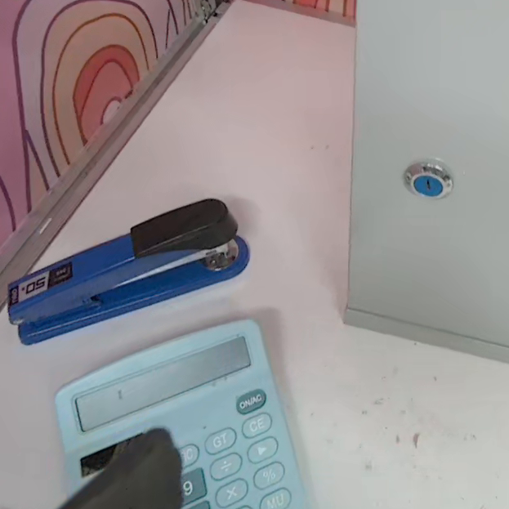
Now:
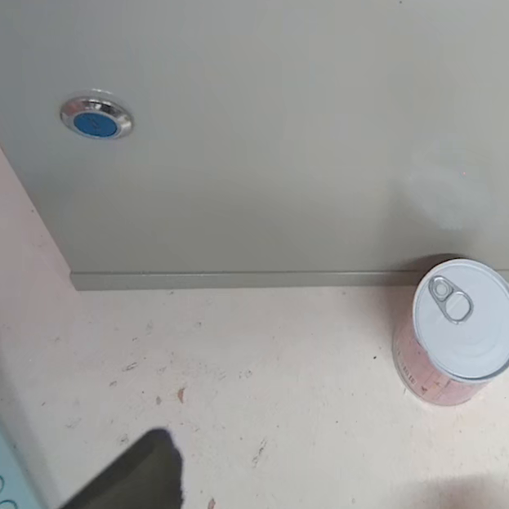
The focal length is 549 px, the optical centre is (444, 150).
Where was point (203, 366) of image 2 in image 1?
[435, 419]
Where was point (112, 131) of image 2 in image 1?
[437, 192]
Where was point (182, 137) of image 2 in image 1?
[483, 207]
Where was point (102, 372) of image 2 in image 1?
[356, 400]
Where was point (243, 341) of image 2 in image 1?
[470, 405]
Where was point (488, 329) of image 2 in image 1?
out of view
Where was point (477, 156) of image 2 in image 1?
out of view
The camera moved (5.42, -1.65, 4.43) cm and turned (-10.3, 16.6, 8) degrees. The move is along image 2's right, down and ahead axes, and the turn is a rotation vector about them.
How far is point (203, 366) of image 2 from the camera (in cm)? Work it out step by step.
In image 1: (435, 419)
Lens distortion: small, but non-square pixels can throw off triangulation
Depth by eye ≈ 34.9 cm
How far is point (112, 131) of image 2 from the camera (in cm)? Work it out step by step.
In image 1: (437, 192)
Lens distortion: small
Without the rotation = (437, 192) rotated by (10.3, -16.6, -8) degrees = (272, 104)
Disparity in x = 272 - 112 = 160 px
Pixels from centre = 272 - 444 = -172 px
Depth = (focal length * move right - pixels from centre * move ahead) / disparity = (549 * 5.42 - (-172) * 4.43) / 160 = (2975.58 - (-761.96)) / 160 = 3737.54 / 160 = 23.4 cm
